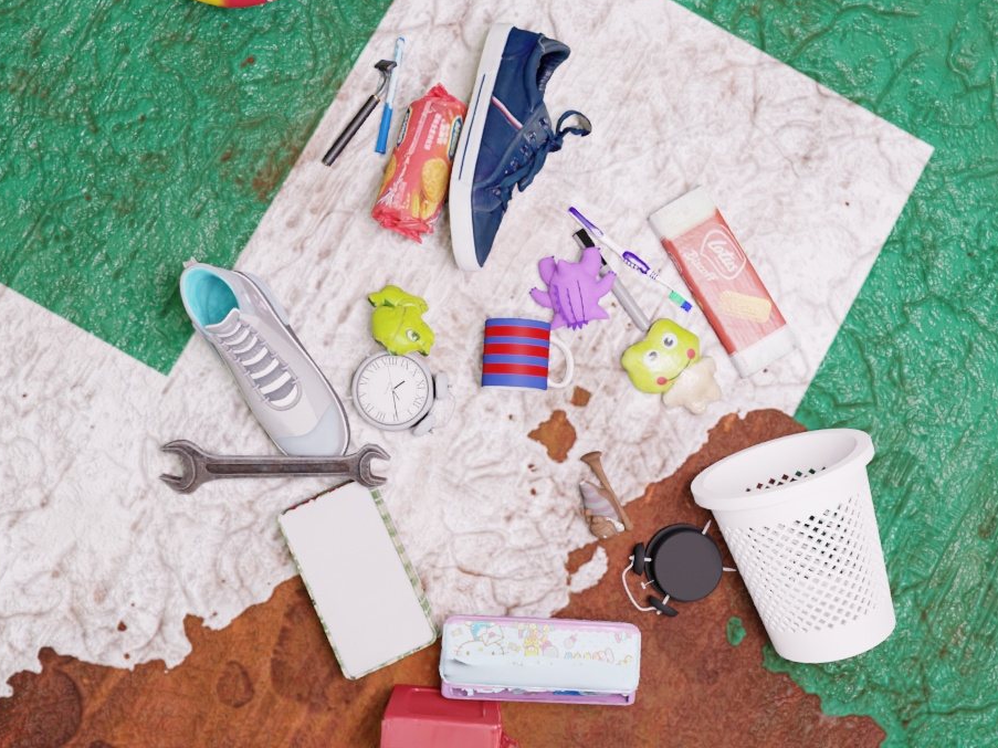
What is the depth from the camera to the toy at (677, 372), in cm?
116.7
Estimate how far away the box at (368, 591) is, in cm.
112.9
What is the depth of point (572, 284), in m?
1.133
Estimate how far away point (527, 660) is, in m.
1.060
